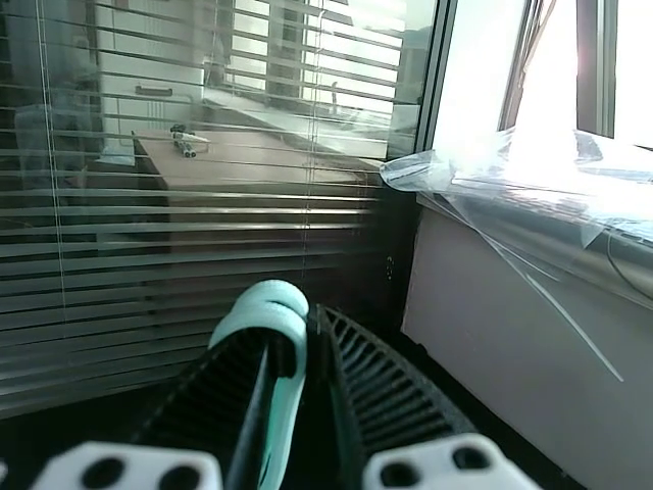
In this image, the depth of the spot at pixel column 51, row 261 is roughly 0.54 m.
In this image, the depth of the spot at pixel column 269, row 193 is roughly 0.65 m.
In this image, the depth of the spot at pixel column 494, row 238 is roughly 0.52 m.
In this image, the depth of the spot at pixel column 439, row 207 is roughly 0.65 m.
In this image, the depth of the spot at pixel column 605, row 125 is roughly 0.83 m.
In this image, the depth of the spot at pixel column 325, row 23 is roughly 0.59 m.
